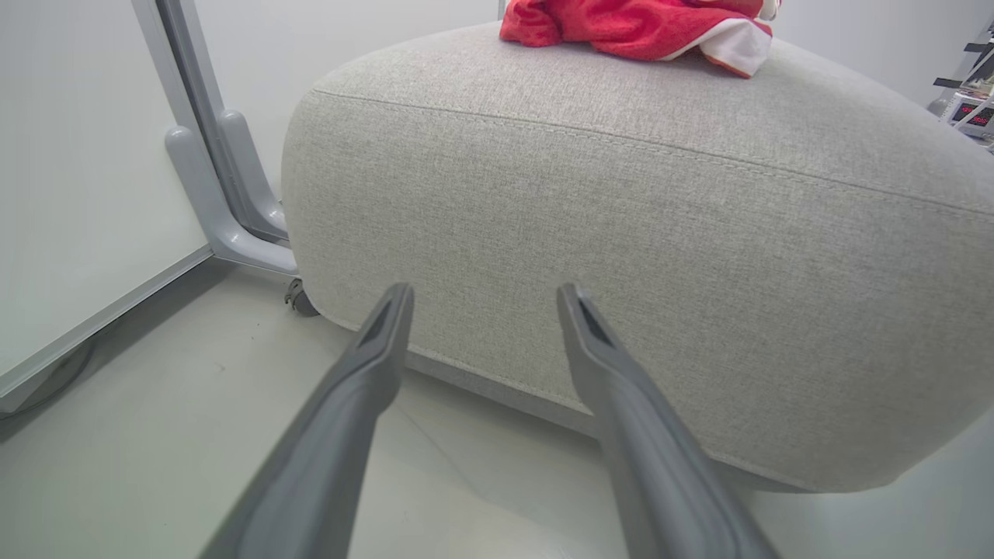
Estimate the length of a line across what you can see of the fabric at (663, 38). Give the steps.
Actual size ≈ 19.0 cm
Opposite edges: (503, 38), (769, 38)
Size in the image = 769 − 503 = 266 px
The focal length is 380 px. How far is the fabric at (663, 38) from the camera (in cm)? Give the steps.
Distance from the camera = focal length × actual size / size in the image = 380 × 19.0 / 266 = 27.1 cm
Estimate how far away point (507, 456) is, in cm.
40.5
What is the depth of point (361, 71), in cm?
29.7
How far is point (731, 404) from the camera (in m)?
0.254
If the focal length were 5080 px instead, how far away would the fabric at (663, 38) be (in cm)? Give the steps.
Distance from the camera = focal length × actual size / size in the image = 5080 × 19.0 / 266 = 362.9 cm
